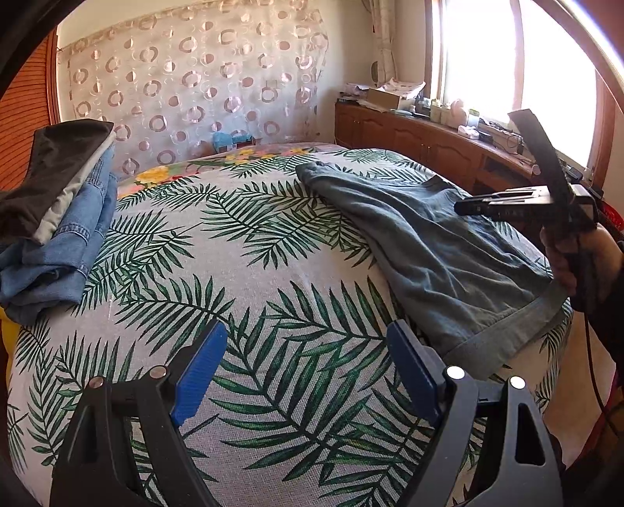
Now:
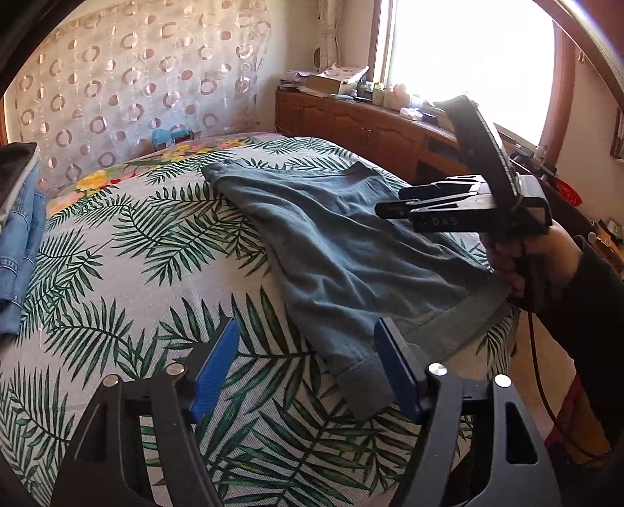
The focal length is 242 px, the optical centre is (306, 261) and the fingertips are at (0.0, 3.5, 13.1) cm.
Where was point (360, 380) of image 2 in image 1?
[467, 356]
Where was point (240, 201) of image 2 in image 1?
[339, 200]
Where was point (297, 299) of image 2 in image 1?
[408, 287]
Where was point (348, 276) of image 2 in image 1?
[446, 271]
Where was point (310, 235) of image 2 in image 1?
[413, 233]
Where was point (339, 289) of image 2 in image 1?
[441, 281]
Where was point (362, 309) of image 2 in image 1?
[459, 300]
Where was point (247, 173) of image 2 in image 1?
[342, 175]
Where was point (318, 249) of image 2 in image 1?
[421, 245]
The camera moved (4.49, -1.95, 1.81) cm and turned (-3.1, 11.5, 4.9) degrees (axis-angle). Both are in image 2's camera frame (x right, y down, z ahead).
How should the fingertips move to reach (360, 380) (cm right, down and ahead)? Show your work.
Same point in image 1: (467, 356)
Lens distortion: too large to triangulate
Estimated depth ≈ 12.0 cm
Right of the camera ≈ 3.0 cm
Down from the camera ≈ 6.6 cm
Offset = (right, down, depth) - fingertips = (3.0, 6.6, 12.0) - (0.0, 3.5, 13.1) = (3.0, 3.1, -1.1) cm
Between the fingers? no
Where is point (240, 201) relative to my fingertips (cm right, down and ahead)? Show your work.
Same point in image 1: (339, 200)
Lens distortion: too large to triangulate
Estimated depth ≈ 23.7 cm
Right of the camera ≈ -6.7 cm
Down from the camera ≈ -6.2 cm
Offset = (right, down, depth) - fingertips = (-6.7, -6.2, 23.7) - (0.0, 3.5, 13.1) = (-6.7, -9.7, 10.6) cm
Between the fingers? no
